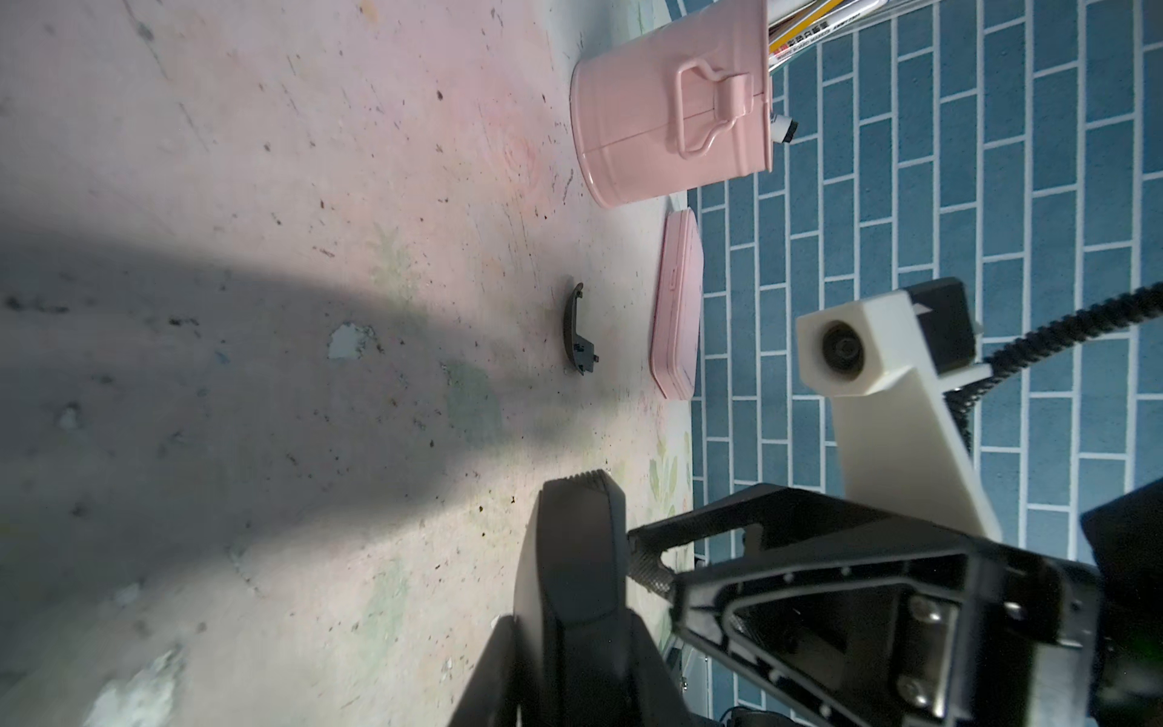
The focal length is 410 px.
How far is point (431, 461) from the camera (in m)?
0.158
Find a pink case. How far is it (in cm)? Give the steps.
Position in the image: (680, 274)
Endpoints: (670, 398), (684, 209)
Span in pixels = √((684 - 670)² + (398 - 209)²) = 190 px
Actual span ≈ 19.6 cm
Distance from the camera = focal length × actual span / span in pixels = 410 × 19.6 / 190 = 42.3 cm
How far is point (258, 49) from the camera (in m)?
0.105
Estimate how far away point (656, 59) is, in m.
0.232
